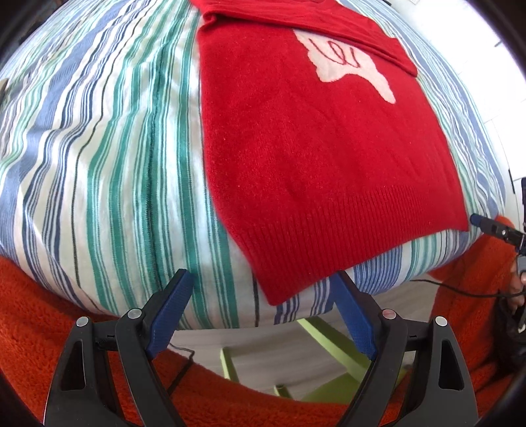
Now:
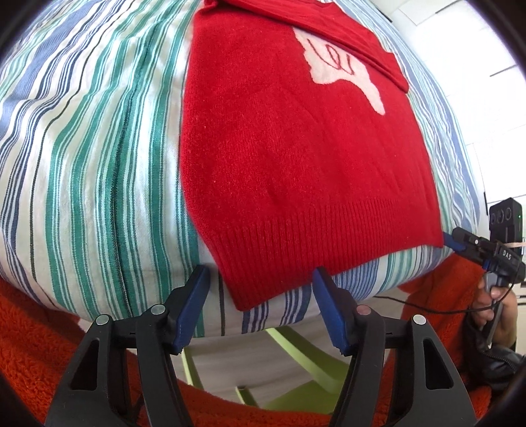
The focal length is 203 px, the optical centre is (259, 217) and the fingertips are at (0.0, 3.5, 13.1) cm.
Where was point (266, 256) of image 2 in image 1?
[292, 250]
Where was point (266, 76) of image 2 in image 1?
[274, 83]
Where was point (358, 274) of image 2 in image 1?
[382, 262]
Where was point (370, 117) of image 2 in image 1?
[381, 107]
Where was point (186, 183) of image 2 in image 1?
[214, 190]
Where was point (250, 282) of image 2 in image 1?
[279, 275]
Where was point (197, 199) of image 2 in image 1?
[224, 202]
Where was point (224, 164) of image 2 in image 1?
[245, 170]
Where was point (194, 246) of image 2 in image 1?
[225, 246]
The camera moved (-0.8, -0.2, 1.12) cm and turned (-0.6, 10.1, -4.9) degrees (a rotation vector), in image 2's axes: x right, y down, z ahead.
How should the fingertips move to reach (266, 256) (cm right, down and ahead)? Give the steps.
In image 1: (292, 250)
Lens distortion: small
With the camera's turn undone = (292, 250) rotated by (0.6, -10.1, 4.9) degrees = (253, 249)
Parallax in x = 253 − 266 = -13 px
Pixels from centre = 253 − 259 = -6 px
Depth = (focal length × move right − pixels from centre × move ahead) ÷ parallax = (203 × (-0.8) − (-6) × 1.12) ÷ (-13) = (-162.4 − (-6.72)) ÷ (-13) = -155.68 ÷ (-13) = 12.0 cm
Right of the camera = (x − centre x) × depth ÷ focal length = (266 − 259) × 12.0 ÷ 203 = 0.4 cm
Down from the camera = (y − centre y) × depth ÷ focal length = (256 − 217) × 12.0 ÷ 203 = 2.3 cm
Offset = (right, down, depth) − fingertips = (0.4, 2.3, 12.0) − (0.0, 3.5, 13.1) = (0.4, -1.2, -1.1) cm
Between the fingers? maybe
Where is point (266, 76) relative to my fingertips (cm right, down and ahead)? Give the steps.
In image 1: (274, 83)
Lens distortion: too large to triangulate
Estimated depth ≈ 14.7 cm
Right of the camera ≈ 0.6 cm
Down from the camera ≈ -12.4 cm
Offset = (right, down, depth) − fingertips = (0.6, -12.4, 14.7) − (0.0, 3.5, 13.1) = (0.6, -15.9, 1.6) cm
Between the fingers? no
